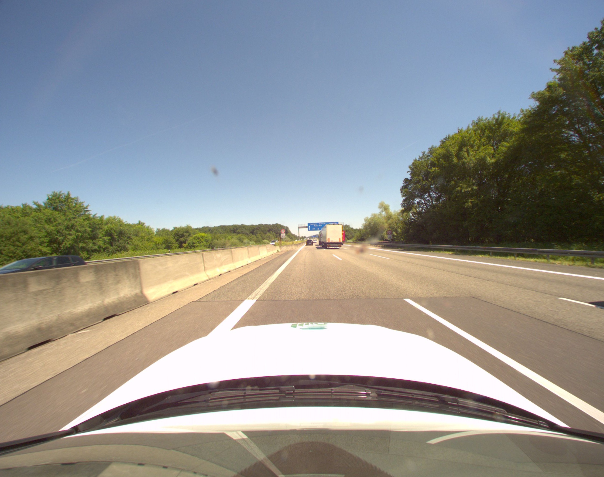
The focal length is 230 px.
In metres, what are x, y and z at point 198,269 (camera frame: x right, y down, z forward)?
(-4.25, 1.24, 8.91)

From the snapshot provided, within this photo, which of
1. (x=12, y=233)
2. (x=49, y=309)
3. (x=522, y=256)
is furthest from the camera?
(x=12, y=233)

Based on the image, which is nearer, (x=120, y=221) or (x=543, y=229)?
(x=543, y=229)

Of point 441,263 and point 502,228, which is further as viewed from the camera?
point 502,228

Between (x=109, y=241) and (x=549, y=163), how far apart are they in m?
68.1

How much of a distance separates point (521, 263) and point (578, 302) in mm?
8732

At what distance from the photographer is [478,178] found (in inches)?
1027

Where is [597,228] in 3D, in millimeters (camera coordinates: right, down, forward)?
(18519, -554, 14386)

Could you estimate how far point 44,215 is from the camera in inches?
1490

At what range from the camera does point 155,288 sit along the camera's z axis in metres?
6.33

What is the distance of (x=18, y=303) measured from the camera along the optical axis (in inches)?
135

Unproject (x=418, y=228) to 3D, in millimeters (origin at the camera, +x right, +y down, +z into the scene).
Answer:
(18010, -1380, 36349)

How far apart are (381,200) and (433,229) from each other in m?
38.9

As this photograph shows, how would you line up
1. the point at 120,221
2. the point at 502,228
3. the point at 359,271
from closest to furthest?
the point at 359,271, the point at 502,228, the point at 120,221

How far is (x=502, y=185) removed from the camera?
25.3 meters

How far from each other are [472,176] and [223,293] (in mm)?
28959

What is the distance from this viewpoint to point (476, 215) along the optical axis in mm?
23187

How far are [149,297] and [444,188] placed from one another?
2982cm

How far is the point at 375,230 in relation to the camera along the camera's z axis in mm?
62109

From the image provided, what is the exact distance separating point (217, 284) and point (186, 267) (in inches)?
50.1

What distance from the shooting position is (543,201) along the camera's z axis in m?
17.3

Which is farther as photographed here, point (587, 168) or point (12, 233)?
point (12, 233)

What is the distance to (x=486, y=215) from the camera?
22225 mm
